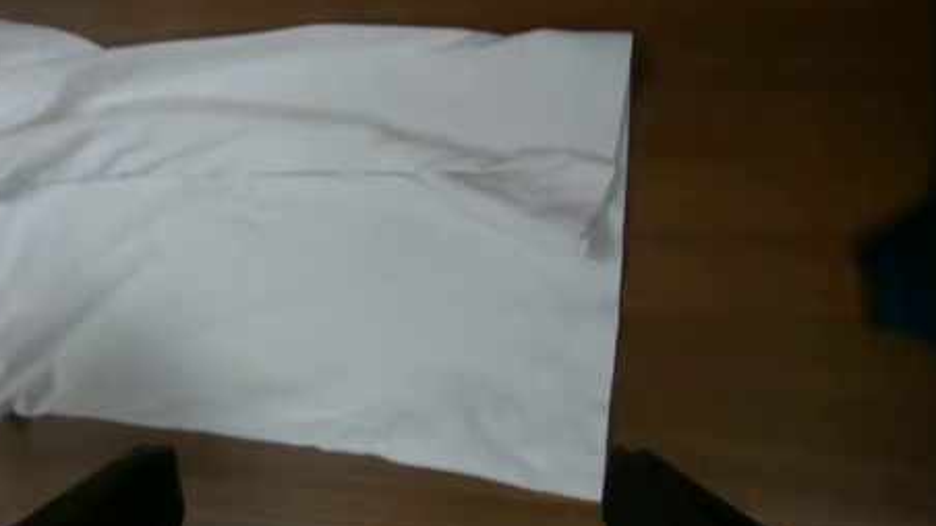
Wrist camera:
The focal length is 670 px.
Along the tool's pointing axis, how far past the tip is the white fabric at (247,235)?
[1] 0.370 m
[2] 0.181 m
[1] 0.370 m
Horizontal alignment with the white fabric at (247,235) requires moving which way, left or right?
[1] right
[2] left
[2] left
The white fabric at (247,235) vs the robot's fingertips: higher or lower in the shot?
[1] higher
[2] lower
[1] higher
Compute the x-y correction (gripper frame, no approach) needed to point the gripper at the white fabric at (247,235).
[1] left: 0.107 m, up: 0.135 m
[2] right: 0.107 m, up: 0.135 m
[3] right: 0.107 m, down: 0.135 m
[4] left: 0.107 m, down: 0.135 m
[4] left: 0.107 m, down: 0.135 m
